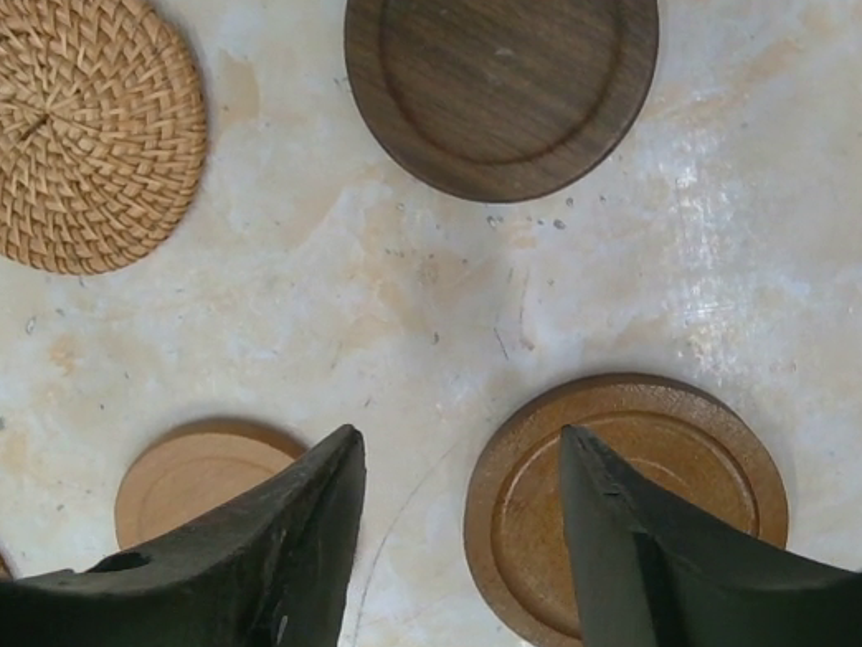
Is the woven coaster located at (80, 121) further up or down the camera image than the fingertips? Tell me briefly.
The woven coaster located at (80, 121) is further up in the camera image.
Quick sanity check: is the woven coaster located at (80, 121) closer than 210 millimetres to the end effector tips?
yes
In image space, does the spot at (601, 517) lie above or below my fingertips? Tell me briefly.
In the picture, the spot at (601, 517) is below the fingertips.
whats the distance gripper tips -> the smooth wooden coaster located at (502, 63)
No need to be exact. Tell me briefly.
110 millimetres from the fingertips.
